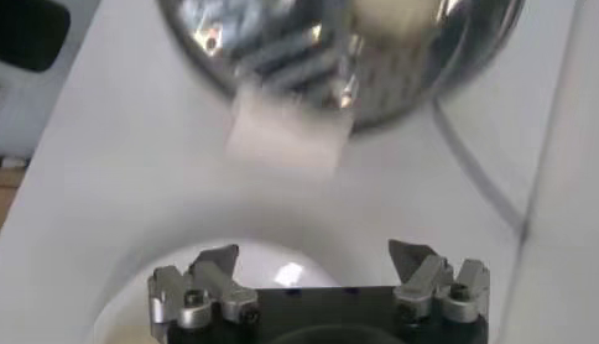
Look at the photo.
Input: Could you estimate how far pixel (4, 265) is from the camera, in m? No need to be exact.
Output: about 0.43 m
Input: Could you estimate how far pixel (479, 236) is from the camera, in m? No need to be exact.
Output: about 0.53 m
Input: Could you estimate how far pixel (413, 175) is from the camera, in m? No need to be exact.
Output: about 0.52 m
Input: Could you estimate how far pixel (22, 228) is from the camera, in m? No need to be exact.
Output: about 0.43 m
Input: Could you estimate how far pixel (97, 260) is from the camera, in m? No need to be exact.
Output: about 0.44 m
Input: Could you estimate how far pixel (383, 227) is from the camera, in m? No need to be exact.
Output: about 0.50 m
